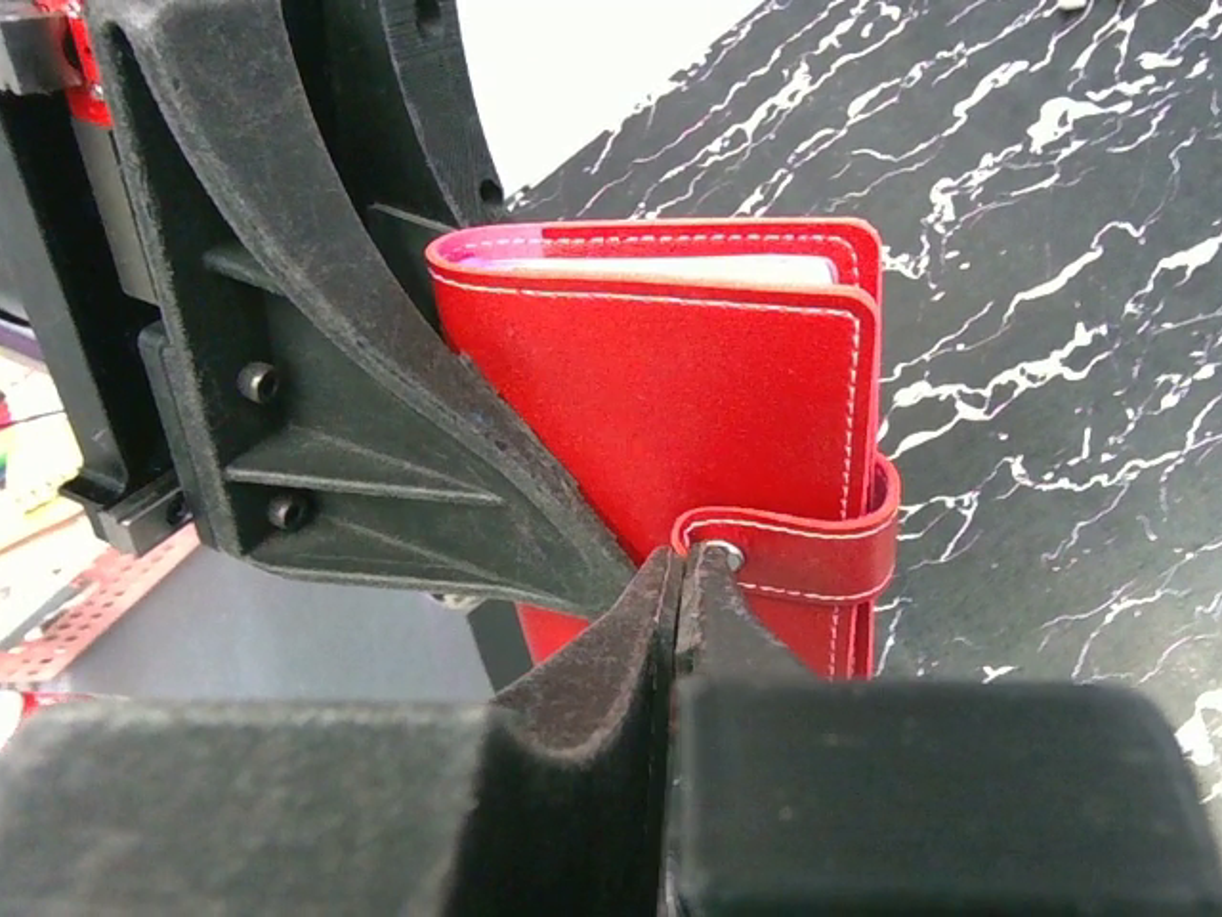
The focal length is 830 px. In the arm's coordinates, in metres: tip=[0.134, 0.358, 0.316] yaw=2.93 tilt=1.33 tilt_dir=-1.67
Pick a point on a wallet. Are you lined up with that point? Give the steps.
Wallet: pixel (673, 339)
Going straight down, the gripper lands at: (966, 738)
Gap right in the picture ~ 0.016 m, ignoring height (the point only appears left of the landing spot because of the viewpoint)
Gap up in the picture ~ 0.023 m
Picture right, in the arm's axes = (cos(yaw), sin(yaw)) = (cos(2.93), sin(2.93)) = (-0.978, 0.210)
Picture up, in the arm's axes = (-sin(yaw), cos(yaw)) = (-0.210, -0.978)
Move = gap right * picture right + gap up * picture up = 0.016 * (-0.978, 0.210) + 0.023 * (-0.210, -0.978) = (-0.020, -0.019) m
New position = tip + move = (0.134, 0.358) + (-0.020, -0.019) = (0.114, 0.339) m
Distance to move = sqrt((-0.020)**2 + (-0.019)**2) = 0.028 m
Lined up (within 0.02 m)? 0.028 >= 0.02, so no
